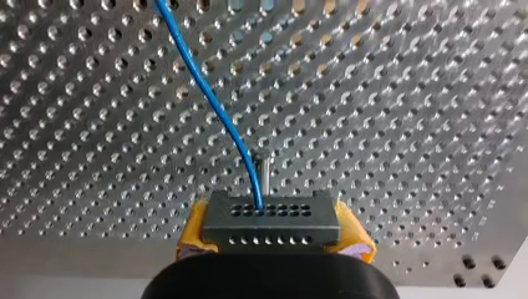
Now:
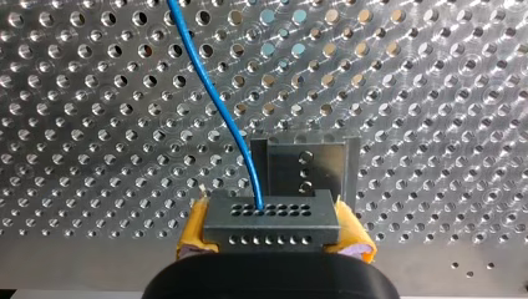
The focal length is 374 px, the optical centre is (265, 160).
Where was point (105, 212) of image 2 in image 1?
[94, 217]
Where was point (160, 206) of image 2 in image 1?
[143, 213]
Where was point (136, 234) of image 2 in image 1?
[123, 235]
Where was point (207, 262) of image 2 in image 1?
on the gripper
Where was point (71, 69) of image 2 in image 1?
[59, 103]
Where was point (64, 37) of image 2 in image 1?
[51, 77]
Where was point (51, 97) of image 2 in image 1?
[42, 125]
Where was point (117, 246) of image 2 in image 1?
[107, 244]
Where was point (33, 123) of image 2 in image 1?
[26, 146]
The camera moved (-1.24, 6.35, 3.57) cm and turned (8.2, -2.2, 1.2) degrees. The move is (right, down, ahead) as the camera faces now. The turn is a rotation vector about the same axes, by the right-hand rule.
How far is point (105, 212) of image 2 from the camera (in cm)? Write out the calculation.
In image 1: (94, 217)
Lens distortion: small
Corrected for the turn = (94, 217) rotated by (-8.2, 2.2, -1.2) degrees = (108, 275)
Parallax in y = 275 - 212 = 63 px
Pixels from centre = 275 - 160 = 115 px
Depth = (focal length · move down - pixels from centre · move ahead) / parallax = (374 · 6.35 - 115 · 3.57) / 63 = (2374.9 - 410.55) / 63 = 1964.35 / 63 = 31.2 cm
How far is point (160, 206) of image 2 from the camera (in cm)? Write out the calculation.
In image 1: (143, 213)
Lens distortion: small
Corrected for the turn = (143, 213) rotated by (-8.2, 2.2, -1.2) degrees = (157, 271)
Parallax in y = 271 - 206 = 65 px
Pixels from centre = 271 - 160 = 111 px
Depth = (focal length · move down - pixels from centre · move ahead) / parallax = (374 · 6.35 - 111 · 3.57) / 65 = (2374.9 - 396.27) / 65 = 1978.63 / 65 = 30.4 cm
